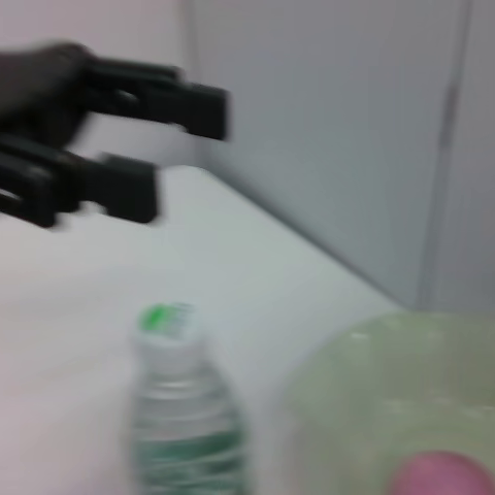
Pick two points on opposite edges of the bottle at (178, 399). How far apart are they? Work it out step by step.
Actual span ≈ 4.6 cm
Edge pixels: (134, 399), (233, 399)
Apparent span = 233 - 134 = 99 px
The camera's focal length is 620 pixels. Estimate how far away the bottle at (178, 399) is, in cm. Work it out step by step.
Depth = focal length × actual span / apparent span = 620 × 4.6 / 99 = 28.8 cm
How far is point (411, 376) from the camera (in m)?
0.454
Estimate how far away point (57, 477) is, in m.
0.407
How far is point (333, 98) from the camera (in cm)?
53.1
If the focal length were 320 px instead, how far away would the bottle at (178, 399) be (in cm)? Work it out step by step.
Depth = focal length × actual span / apparent span = 320 × 4.6 / 99 = 14.9 cm
